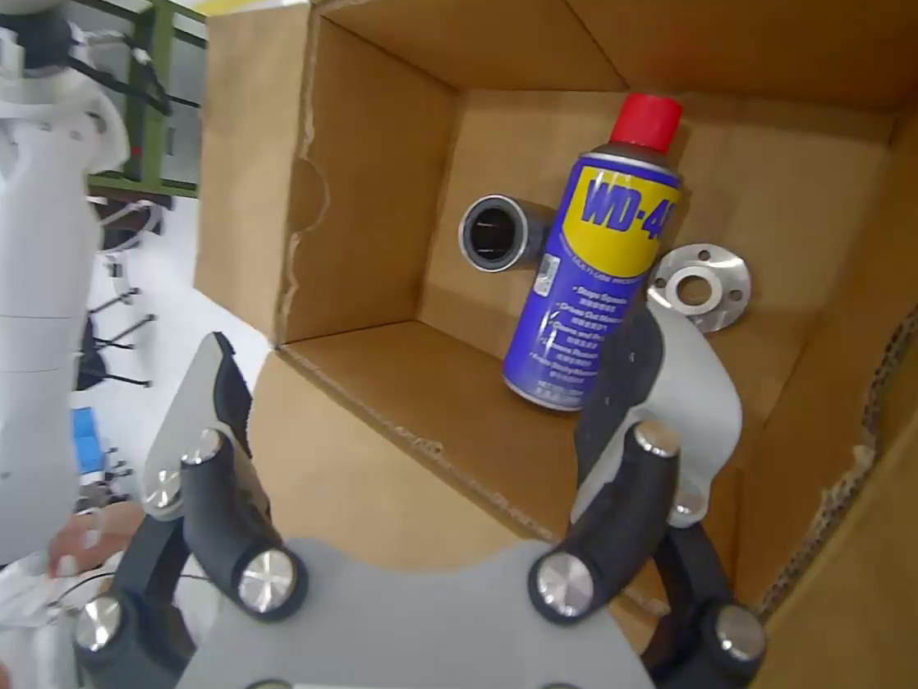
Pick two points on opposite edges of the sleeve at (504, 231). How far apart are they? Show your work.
True span ≈ 5.0 cm
Edge pixels: (494, 272), (513, 197)
Span in pixels = sqrt((513 - 494)^2 + (272 - 197)^2) = 77 px
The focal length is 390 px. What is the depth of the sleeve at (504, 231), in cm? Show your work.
Distance = focal length * true span / span in pixels = 390 * 5.0 / 77 = 25.3 cm
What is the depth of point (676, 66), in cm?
20.4
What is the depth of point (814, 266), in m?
0.204
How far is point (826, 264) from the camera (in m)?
0.200
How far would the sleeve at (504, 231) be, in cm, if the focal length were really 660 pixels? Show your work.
Distance = focal length * true span / span in pixels = 660 * 5.0 / 77 = 42.9 cm
